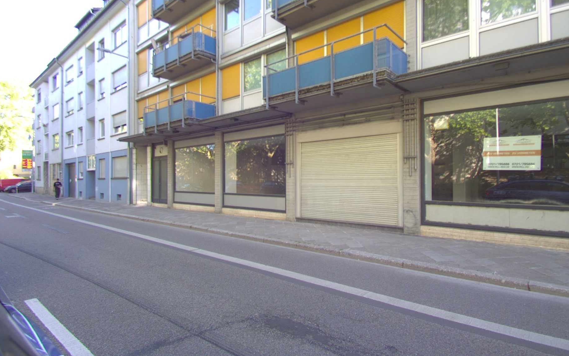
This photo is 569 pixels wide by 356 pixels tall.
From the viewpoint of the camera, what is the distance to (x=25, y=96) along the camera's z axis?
77.0 metres

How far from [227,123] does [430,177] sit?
24.4ft

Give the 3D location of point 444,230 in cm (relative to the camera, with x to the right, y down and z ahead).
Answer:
(383, 122, 752)

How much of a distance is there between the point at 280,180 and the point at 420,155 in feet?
47.8

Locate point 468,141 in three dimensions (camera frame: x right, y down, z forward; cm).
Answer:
(701, -134, 1198)

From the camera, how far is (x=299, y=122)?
10395 mm

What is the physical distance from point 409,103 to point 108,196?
20310 mm

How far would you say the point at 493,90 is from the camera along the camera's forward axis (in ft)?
22.6

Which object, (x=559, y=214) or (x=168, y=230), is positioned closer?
(x=559, y=214)

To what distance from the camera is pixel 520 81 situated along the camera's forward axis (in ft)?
21.7

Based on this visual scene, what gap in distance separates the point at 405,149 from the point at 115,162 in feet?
62.7

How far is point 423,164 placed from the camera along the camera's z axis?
787cm

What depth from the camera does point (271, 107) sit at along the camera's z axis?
943 cm

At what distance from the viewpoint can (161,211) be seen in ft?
49.2

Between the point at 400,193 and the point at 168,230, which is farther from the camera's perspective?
the point at 168,230

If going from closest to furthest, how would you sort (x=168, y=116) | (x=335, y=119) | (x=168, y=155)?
(x=335, y=119) < (x=168, y=116) < (x=168, y=155)

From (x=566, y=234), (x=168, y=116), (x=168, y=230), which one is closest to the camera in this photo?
(x=566, y=234)

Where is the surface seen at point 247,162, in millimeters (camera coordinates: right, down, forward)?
(-2336, -963, 19530)

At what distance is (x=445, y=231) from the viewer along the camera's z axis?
7519mm

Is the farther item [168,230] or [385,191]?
[168,230]

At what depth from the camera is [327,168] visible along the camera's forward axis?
9.71 meters

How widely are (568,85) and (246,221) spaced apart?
895cm

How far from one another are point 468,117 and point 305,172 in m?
4.78
